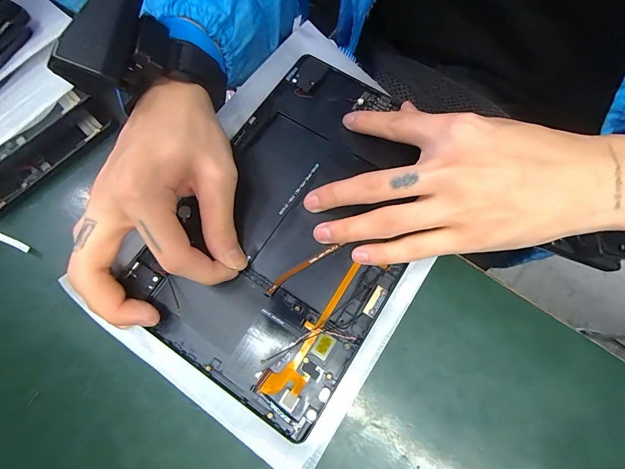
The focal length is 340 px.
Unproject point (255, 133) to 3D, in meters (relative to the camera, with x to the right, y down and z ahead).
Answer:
(-0.043, -0.076, 0.256)

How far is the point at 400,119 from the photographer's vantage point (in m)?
0.223

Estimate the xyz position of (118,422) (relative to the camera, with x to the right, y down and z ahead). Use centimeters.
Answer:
(-11.7, 11.3, 20.3)

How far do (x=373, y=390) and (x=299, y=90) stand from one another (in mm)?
222

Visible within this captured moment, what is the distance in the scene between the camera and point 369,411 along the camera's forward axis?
0.203 metres

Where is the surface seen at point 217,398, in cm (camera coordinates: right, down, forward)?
(-5.5, 9.6, 19.8)

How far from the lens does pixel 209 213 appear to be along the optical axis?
206mm

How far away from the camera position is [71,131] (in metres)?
0.259

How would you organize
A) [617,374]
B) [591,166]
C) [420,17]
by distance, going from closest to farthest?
[591,166]
[617,374]
[420,17]

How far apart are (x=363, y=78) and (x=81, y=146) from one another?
0.744ft

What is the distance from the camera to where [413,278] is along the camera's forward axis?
22.2 cm

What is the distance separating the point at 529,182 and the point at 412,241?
7.0 centimetres

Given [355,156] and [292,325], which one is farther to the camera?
[355,156]

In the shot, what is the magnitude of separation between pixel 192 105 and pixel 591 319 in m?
1.033

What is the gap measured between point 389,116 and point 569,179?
0.361 feet

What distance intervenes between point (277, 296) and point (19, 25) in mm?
251

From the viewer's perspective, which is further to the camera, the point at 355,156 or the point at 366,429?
the point at 355,156

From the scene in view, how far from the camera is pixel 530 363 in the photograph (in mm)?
208

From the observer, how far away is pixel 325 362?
0.207m

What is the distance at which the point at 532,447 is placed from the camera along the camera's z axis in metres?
0.195

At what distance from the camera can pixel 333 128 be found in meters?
0.256

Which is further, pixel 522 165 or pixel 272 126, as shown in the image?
pixel 272 126

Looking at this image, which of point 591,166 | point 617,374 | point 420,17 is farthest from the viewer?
point 420,17
